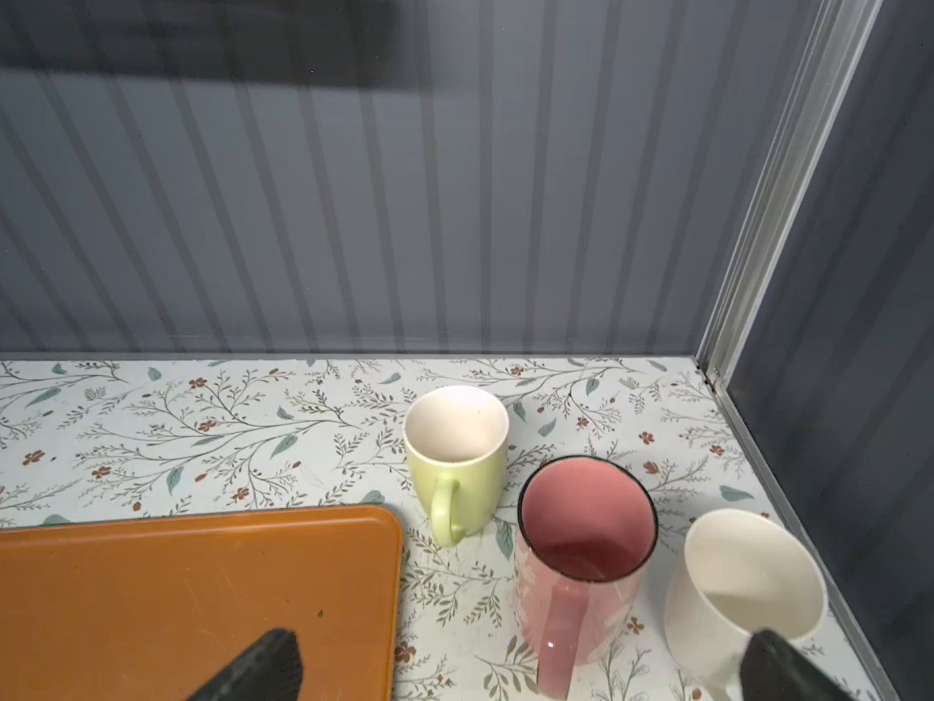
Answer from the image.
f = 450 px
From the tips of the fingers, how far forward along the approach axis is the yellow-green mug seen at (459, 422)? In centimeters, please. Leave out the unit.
28.0
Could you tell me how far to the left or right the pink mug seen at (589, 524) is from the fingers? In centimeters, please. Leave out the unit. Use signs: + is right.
4.6
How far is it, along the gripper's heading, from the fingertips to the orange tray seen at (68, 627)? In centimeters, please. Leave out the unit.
15.4
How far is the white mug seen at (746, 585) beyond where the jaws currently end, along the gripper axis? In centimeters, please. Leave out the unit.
17.7
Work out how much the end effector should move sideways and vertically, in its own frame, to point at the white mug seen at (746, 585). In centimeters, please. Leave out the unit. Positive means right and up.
(15.8, -17.4)
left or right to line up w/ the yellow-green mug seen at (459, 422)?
left
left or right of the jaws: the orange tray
left
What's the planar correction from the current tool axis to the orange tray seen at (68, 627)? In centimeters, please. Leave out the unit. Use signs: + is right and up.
(-32.8, -19.3)
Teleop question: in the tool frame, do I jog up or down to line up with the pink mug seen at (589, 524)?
down
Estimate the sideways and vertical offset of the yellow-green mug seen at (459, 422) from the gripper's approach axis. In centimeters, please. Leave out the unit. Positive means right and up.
(-6.2, -10.6)
